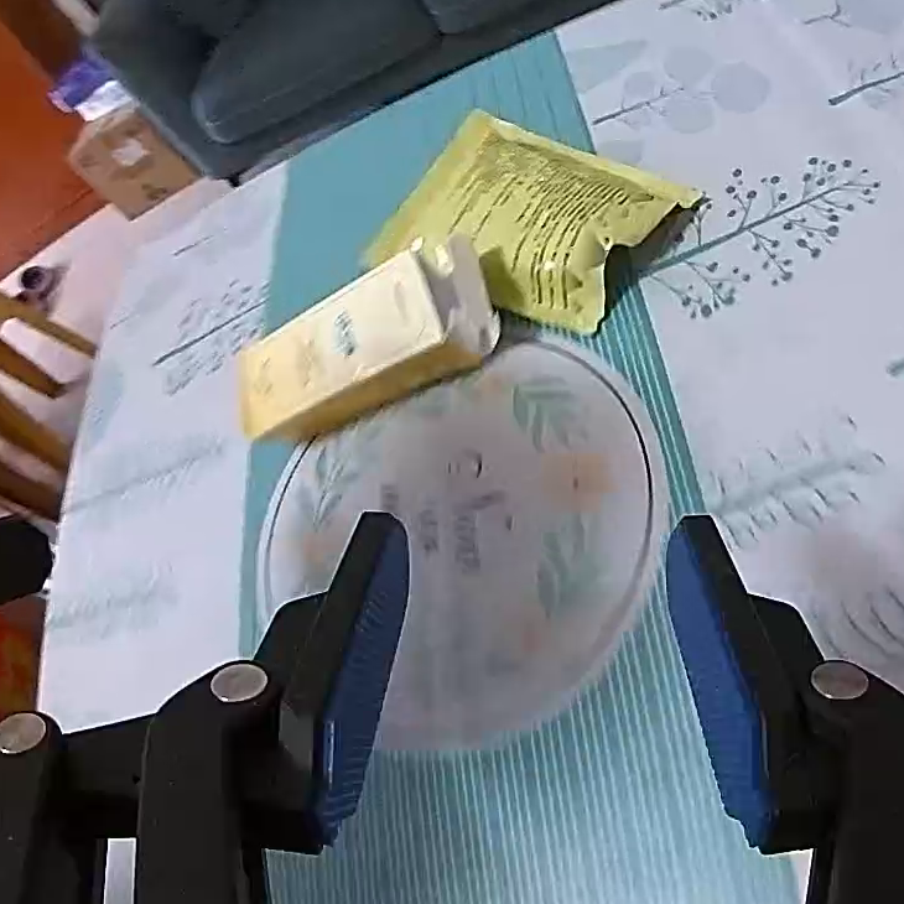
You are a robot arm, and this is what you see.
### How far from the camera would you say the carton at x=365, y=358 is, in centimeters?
33.9 centimeters

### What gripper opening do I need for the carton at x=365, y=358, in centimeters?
6.0 centimeters

